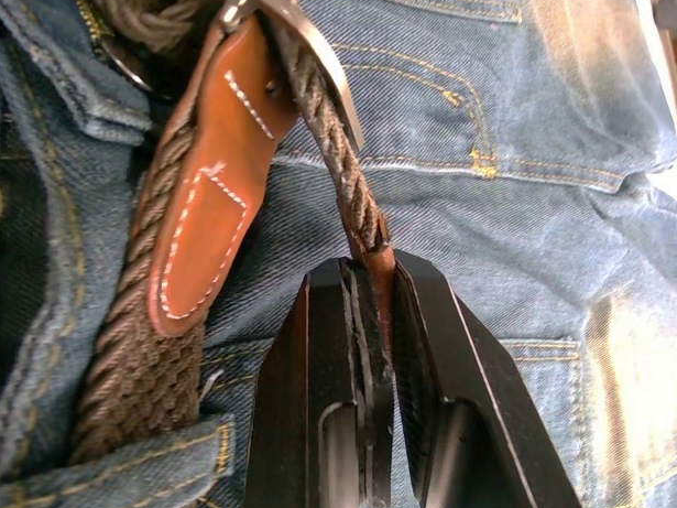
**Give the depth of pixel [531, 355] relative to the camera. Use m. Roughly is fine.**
The camera is 0.19 m from pixel [531, 355].

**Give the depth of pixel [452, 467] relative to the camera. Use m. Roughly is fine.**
The camera is 0.06 m from pixel [452, 467].

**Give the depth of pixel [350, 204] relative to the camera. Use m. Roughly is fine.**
The camera is 0.08 m from pixel [350, 204].

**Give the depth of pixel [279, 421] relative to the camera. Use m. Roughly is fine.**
The camera is 0.06 m from pixel [279, 421].

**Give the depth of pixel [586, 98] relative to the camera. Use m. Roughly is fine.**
The camera is 0.27 m from pixel [586, 98].

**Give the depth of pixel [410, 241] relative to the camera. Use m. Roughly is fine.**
The camera is 0.15 m from pixel [410, 241].

